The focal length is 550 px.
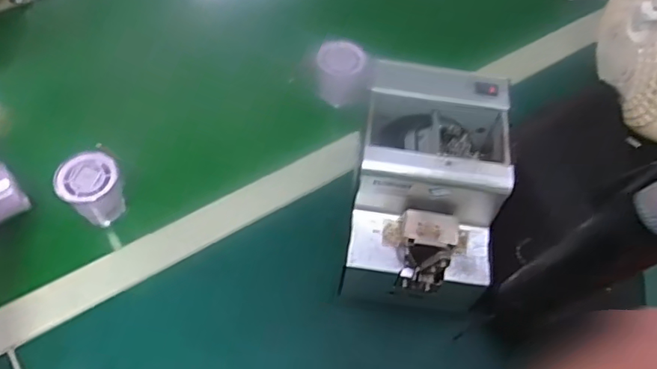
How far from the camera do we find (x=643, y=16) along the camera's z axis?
1.717 ft

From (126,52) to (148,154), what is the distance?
17.5 cm

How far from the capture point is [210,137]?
97.2 centimetres

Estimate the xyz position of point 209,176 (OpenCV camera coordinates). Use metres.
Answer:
(-0.210, -0.014, 0.970)

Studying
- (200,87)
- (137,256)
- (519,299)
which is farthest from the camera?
(200,87)

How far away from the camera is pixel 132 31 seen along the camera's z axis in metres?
0.885

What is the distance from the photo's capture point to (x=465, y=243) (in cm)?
47.2

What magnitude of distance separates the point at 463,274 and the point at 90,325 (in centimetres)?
35.2

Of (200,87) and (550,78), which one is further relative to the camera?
(200,87)

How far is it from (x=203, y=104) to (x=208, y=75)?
5.3cm

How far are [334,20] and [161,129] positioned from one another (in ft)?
3.470

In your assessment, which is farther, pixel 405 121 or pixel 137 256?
pixel 137 256

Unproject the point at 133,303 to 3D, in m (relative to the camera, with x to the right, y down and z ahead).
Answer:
(-0.193, 0.118, 0.543)

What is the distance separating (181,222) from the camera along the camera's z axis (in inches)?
22.28

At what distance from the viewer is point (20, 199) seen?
0.542 meters

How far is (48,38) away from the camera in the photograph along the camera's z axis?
2.668 feet

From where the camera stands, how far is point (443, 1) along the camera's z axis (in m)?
1.660

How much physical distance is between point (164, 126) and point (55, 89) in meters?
0.178

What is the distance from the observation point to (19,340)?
0.490 m

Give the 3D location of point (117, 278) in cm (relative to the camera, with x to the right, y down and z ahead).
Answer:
(-20.7, 9.3, 53.7)

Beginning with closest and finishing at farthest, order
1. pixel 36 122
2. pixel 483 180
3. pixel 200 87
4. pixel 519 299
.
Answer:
pixel 519 299, pixel 483 180, pixel 36 122, pixel 200 87

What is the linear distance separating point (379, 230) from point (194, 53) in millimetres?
600

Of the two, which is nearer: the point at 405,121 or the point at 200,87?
the point at 405,121
